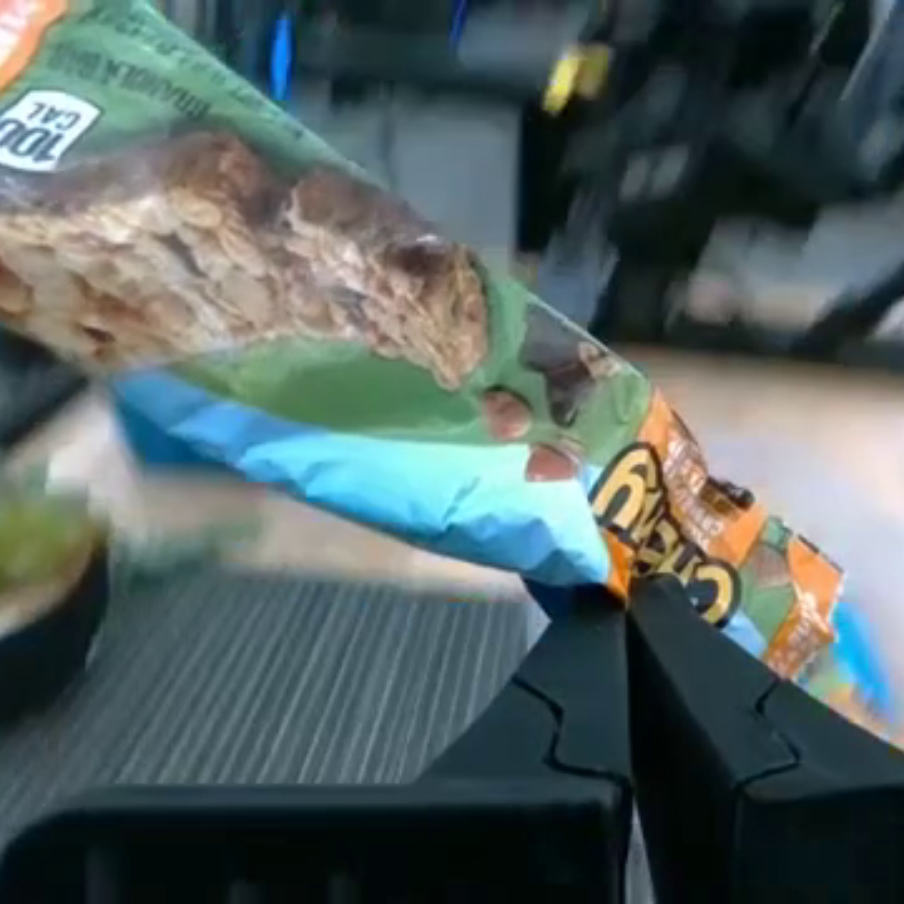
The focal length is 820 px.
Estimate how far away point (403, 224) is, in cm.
10.6
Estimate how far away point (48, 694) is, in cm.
31.0
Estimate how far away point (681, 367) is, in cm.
61.8
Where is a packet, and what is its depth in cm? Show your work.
Location: (234, 242)
Edges: (198, 451), (384, 192)
Apparent size = sqrt((384 - 198)**2 + (451 - 192)**2) = 319 px
Actual size ~ 4.0 cm
Distance from the camera = focal length * actual size / apparent size = 820 * 4.0 / 319 = 10.3 cm
